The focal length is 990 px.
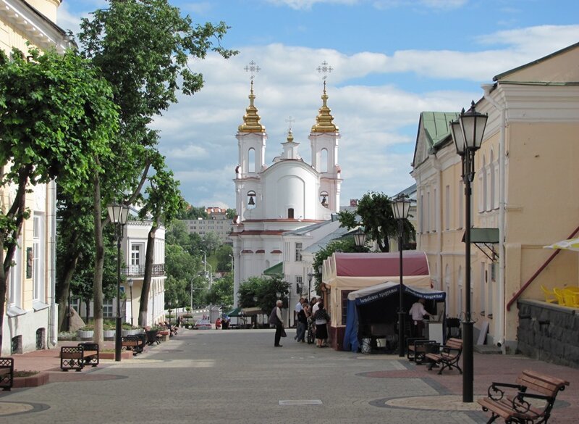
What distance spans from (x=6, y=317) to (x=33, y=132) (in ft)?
31.8

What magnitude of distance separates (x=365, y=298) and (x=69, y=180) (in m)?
11.4

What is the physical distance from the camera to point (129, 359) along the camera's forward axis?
2467cm

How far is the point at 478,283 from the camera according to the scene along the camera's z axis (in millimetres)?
28781

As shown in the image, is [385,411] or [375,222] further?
[375,222]

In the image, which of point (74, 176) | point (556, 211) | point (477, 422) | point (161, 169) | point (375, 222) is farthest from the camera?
point (375, 222)

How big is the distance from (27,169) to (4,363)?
11.4ft

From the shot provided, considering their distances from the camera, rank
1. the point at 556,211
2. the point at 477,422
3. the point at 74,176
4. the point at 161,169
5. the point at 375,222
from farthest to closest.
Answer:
the point at 375,222 → the point at 161,169 → the point at 556,211 → the point at 74,176 → the point at 477,422

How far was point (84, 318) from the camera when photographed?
71625 mm

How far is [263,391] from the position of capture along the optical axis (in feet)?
52.2

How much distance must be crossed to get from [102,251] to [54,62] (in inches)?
384

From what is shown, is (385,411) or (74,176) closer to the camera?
(385,411)

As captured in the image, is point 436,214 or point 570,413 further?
point 436,214

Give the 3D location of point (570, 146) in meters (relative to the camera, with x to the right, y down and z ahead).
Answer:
(6.89, -1.60, 24.20)

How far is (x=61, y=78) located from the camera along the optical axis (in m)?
16.4

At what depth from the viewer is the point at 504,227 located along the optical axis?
965 inches

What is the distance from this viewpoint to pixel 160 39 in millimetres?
29547

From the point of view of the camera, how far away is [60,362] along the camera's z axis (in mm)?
20625

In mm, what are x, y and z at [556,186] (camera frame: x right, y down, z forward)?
(6553, -621, 24188)

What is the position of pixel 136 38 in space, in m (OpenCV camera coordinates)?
(-4.54, -5.15, 29.25)

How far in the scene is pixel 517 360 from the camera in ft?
72.0

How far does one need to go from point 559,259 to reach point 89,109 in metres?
12.5

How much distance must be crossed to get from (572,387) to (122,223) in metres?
13.3
